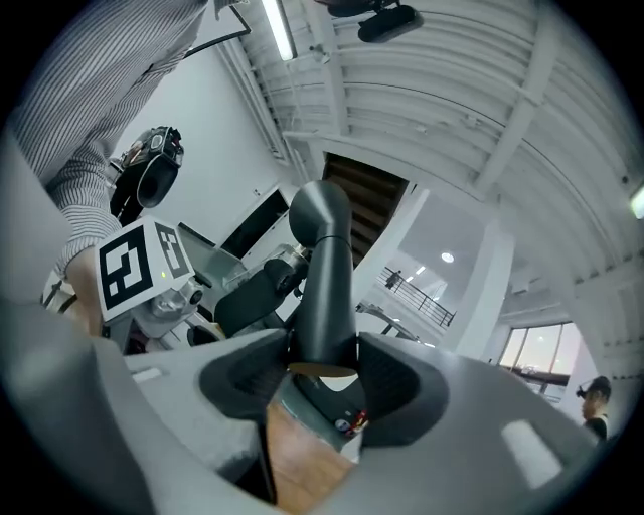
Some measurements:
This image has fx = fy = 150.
> Relative to the camera, is the surface at (441, 308) nearer than the surface at (269, 190)?
No.
> Relative to the camera, is the surface at (437, 153) nearer than the surface at (195, 266)?
Yes.
> Relative to the camera, is the surface at (271, 136) nearer than the surface at (399, 217)?
No.
> How far from the camera would you say the surface at (240, 199) is? Tell me briefly.
Roughly 2.83 m.
